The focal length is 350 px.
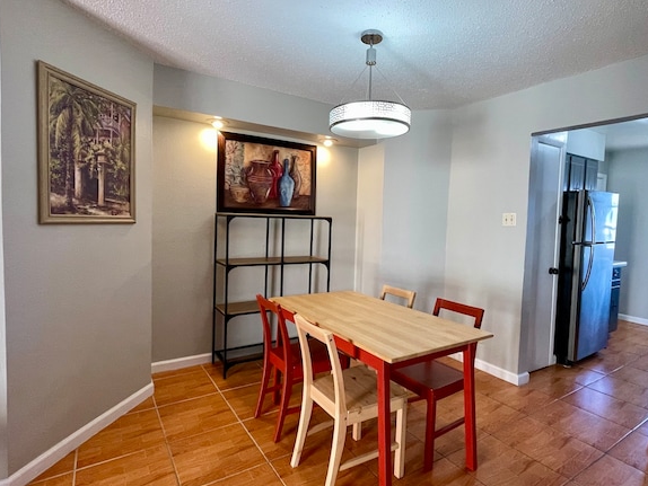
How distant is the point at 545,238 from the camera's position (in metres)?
3.12

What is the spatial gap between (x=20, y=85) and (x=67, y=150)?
0.35 meters

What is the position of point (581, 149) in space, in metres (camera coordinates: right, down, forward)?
(2.58, -0.94, 3.50)

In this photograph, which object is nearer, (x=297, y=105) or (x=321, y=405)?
(x=321, y=405)

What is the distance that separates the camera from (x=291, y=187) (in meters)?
3.44

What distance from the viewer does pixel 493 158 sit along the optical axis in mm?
3129

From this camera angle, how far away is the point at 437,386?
1.90 metres

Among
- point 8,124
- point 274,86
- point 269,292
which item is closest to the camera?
point 8,124

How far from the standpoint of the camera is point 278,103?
3.06 metres

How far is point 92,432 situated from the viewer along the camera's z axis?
6.92ft

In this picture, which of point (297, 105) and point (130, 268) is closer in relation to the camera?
point (130, 268)

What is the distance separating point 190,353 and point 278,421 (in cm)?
131

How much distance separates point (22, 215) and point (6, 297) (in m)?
0.39

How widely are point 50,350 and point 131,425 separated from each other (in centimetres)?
75

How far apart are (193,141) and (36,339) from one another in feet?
6.06

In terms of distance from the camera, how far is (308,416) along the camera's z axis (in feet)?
6.34

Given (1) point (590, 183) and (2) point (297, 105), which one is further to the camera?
(1) point (590, 183)

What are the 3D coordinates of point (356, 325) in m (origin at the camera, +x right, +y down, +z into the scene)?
(0.18, 0.46, 1.99)

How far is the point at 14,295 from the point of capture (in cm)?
165

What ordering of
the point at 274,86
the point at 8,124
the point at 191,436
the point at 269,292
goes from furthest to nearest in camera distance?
1. the point at 269,292
2. the point at 274,86
3. the point at 191,436
4. the point at 8,124

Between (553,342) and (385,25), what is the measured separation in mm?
3230

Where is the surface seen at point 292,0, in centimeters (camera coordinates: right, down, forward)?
(-16, -122, 171)

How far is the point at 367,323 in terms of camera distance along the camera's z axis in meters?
2.04
